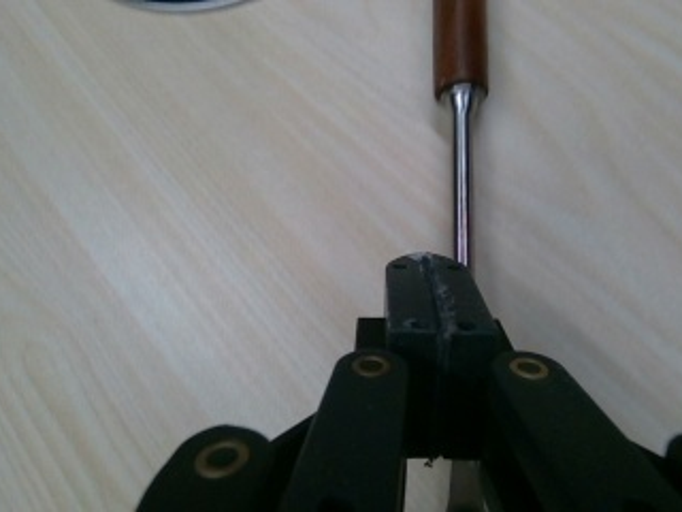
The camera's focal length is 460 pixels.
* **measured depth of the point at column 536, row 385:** 64mm
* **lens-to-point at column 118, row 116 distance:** 180mm
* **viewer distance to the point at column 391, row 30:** 165mm
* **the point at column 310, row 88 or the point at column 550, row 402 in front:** the point at column 550, row 402
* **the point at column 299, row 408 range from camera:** 144mm
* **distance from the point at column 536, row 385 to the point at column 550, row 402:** 4mm
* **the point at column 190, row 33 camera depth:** 181mm
